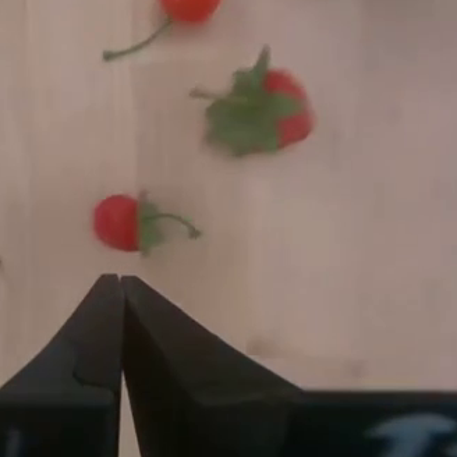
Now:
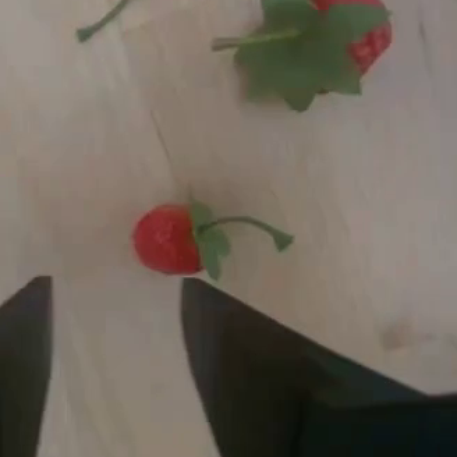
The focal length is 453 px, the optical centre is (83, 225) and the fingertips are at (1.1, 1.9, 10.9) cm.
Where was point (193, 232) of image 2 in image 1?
[138, 220]
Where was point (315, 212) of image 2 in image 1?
[229, 230]
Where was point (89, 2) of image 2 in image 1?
[120, 34]
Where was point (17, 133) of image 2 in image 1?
[34, 111]
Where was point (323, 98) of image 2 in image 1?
[258, 154]
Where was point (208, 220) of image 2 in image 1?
[151, 214]
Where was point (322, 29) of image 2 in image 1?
[265, 105]
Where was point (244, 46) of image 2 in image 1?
[216, 101]
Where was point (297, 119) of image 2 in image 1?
[236, 162]
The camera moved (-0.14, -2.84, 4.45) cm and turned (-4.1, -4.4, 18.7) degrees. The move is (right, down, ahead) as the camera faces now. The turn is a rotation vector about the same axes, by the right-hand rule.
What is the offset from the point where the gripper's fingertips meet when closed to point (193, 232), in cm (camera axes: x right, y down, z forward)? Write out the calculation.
Same point in image 1: (138, 220)
Lens distortion: small
Corrected for the turn = (138, 220) rotated by (4.1, 4.4, -18.7) degrees = (164, 164)
Disparity in y = 164 - 232 = -68 px
Pixels from centre = 164 - 225 = -61 px
Depth = (focal length * move down - pixels from centre * move ahead) / disparity = (453 * (-2.84) - (-61) * 4.45) / (-68) = (-1286.52 - (-271.45)) / (-68) = -1015.07 / (-68) = 14.9 cm
Right of the camera = (x - centre x) * depth / focal length = (193 - 83) * 14.9 / 453 = 3.6 cm
Down from the camera = (y - centre y) * depth / focal length = (232 - 225) * 14.9 / 453 = 0.2 cm
From the fingertips = (right, down, depth) - fingertips = (3.6, 0.2, 14.9) - (1.1, 1.9, 10.9) = (2.5, -1.7, 4.0) cm
Between the fingers? no
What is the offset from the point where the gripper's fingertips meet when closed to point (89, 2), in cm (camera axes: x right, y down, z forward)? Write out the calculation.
Same point in image 1: (120, 34)
Lens distortion: small
Corrected for the turn = (120, 34) rotated by (4.1, 4.4, -18.7) degrees = (85, -13)
Disparity in y = -13 - 2 = -15 px
Pixels from centre = -13 - 225 = -238 px
Depth = (focal length * move down - pixels from centre * move ahead) / disparity = (453 * (-2.84) - (-238) * 4.45) / (-15) = (-1286.52 - (-1059.1)) / (-15) = -227.42 / (-15) = 15.2 cm
Right of the camera = (x - centre x) * depth / focal length = (89 - 83) * 15.2 / 453 = 0.2 cm
Down from the camera = (y - centre y) * depth / focal length = (2 - 225) * 15.2 / 453 = -7.5 cm
From the fingertips = (right, down, depth) - fingertips = (0.2, -7.5, 15.2) - (1.1, 1.9, 10.9) = (-0.9, -9.4, 4.3) cm
Between the fingers? no
